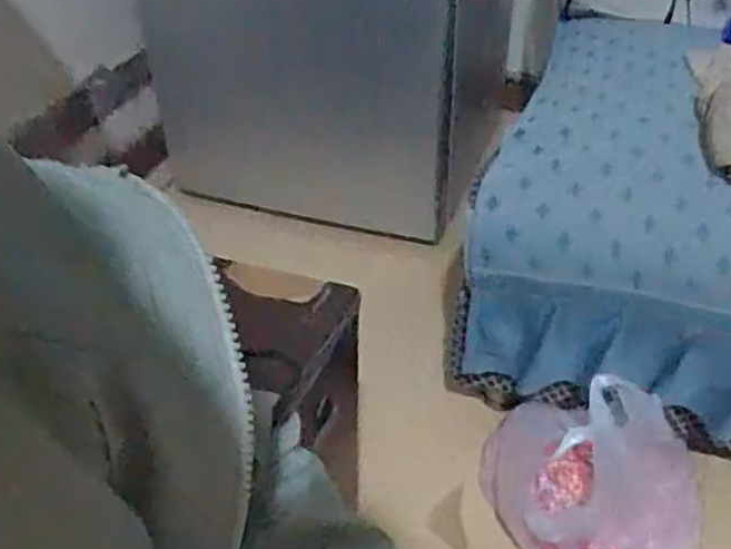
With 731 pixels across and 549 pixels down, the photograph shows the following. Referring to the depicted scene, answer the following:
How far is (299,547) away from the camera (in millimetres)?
335

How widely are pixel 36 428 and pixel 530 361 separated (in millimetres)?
887

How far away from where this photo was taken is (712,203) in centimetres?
89.4

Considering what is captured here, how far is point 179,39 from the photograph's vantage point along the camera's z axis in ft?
6.651

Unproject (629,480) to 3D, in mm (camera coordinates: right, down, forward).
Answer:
(335, 262, 959)

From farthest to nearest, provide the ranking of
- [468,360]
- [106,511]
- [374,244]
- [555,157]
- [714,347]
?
[374,244]
[468,360]
[555,157]
[714,347]
[106,511]

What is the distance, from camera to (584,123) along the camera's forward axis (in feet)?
3.290

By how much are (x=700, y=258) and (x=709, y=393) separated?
0.212 metres

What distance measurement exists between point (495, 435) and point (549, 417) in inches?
3.88

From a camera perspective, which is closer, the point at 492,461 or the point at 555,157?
the point at 555,157

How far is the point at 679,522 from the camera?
1.018 meters

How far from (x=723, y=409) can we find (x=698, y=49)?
54.7 centimetres

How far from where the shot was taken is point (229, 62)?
207.8 cm

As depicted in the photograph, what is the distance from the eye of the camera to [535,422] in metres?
1.102

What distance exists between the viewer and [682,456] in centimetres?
106.5

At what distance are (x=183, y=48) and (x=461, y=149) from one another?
2.407ft

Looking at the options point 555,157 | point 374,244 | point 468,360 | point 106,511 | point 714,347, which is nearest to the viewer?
point 106,511

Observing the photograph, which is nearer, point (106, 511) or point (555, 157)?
point (106, 511)

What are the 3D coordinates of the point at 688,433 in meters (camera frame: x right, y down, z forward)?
(0.459, 0.227, 1.064)

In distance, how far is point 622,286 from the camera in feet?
2.934

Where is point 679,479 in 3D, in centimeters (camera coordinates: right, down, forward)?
(43.6, 28.5, 104.1)

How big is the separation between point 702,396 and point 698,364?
0.068 metres

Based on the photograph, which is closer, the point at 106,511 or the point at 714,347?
the point at 106,511
